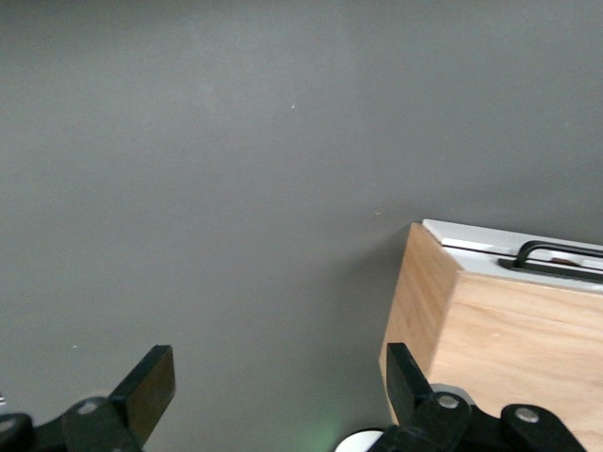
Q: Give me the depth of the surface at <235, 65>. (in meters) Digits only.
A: 0.521
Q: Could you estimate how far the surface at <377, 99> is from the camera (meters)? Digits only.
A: 0.525
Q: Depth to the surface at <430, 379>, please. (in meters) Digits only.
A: 0.408
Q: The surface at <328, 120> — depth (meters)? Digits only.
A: 0.536
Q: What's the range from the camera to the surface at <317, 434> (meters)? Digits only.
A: 0.691
